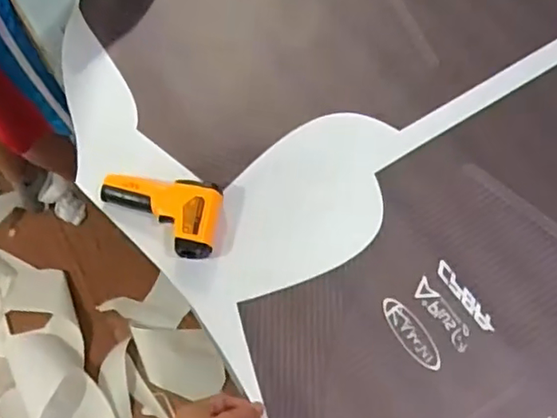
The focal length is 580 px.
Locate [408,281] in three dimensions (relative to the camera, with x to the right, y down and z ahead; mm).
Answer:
(144, 80, 651)

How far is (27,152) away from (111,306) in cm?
40.3

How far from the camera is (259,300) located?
648mm

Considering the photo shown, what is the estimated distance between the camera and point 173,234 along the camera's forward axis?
663mm

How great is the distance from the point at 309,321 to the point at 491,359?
0.635 feet

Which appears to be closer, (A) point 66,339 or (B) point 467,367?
(B) point 467,367

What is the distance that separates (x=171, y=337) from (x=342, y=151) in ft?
2.574

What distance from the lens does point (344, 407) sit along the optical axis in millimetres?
594

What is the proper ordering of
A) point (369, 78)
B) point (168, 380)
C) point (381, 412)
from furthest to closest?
point (168, 380), point (369, 78), point (381, 412)

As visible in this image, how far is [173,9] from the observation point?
854 mm

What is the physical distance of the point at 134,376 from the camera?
1.302 meters

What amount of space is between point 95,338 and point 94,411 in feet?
0.527

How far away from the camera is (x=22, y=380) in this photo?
130.7cm

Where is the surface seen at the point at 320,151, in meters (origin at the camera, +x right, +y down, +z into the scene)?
(0.053, -0.072, 0.733)

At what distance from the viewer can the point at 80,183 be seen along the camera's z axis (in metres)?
0.715

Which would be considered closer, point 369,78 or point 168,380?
point 369,78

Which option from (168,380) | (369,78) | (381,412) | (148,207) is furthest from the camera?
(168,380)

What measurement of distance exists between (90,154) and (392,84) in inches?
15.35

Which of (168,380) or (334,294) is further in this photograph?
(168,380)

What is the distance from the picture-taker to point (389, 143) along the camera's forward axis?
0.720m

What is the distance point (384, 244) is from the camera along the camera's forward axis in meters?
0.667

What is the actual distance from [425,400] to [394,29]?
0.478 metres

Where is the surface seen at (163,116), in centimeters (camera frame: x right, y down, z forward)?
(-15.1, -12.3, 77.3)
